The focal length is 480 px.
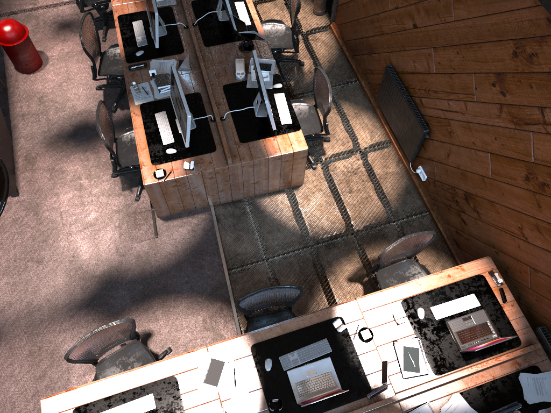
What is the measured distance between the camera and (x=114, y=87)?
247 inches

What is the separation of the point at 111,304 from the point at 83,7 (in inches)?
158

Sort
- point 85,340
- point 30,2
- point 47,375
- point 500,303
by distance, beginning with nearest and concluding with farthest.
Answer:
point 85,340 < point 500,303 < point 47,375 < point 30,2

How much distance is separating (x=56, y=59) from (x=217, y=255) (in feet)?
12.2

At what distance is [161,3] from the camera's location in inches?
239

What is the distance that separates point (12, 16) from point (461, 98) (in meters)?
6.35

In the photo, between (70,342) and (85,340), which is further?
(70,342)

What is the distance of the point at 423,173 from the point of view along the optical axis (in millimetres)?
5513

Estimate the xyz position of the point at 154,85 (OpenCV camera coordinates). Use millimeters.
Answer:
(-1372, -1378, 5420)

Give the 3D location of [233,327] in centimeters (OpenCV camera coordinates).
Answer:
(-43, 124, 486)

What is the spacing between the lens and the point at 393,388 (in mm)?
3919

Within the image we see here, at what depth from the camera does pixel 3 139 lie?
5.61 meters

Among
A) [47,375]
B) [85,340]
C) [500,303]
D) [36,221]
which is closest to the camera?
[85,340]

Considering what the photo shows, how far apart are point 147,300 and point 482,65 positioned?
3.89 meters

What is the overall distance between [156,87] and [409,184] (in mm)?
3161

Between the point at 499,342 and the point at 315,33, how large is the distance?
4910 millimetres

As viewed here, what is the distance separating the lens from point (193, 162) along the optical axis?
4873mm

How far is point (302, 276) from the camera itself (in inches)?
203

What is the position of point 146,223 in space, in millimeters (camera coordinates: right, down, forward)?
(-1453, 191, 5382)

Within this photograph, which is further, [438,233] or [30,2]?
[30,2]

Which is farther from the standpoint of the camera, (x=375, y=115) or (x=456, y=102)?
(x=375, y=115)

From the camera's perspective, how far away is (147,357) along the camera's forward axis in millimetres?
4238

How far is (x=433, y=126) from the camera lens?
507cm
